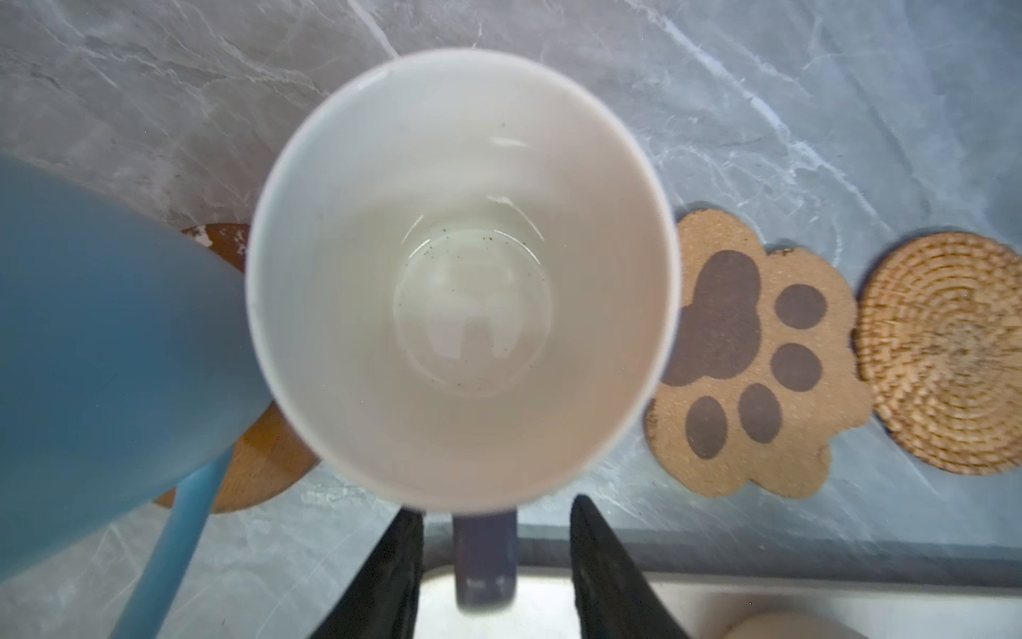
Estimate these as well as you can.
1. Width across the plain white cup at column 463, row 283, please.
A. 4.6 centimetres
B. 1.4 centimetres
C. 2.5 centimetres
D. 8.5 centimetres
D
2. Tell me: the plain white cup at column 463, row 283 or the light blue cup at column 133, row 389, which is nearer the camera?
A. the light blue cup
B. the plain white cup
A
